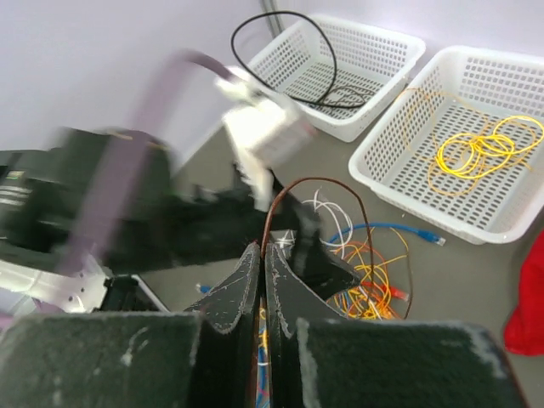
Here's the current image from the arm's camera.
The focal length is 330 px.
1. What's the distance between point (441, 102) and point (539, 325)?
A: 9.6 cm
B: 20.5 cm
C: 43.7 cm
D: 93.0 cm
C: 43.7 cm
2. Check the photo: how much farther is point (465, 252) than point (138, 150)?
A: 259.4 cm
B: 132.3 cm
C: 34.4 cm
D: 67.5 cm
C: 34.4 cm
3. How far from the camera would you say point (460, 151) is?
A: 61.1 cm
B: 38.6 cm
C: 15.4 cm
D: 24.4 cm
A: 61.1 cm
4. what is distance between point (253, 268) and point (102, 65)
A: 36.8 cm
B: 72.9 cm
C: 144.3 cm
B: 72.9 cm
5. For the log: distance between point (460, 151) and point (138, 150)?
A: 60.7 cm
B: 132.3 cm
A: 60.7 cm
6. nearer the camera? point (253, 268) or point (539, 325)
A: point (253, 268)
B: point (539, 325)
A: point (253, 268)
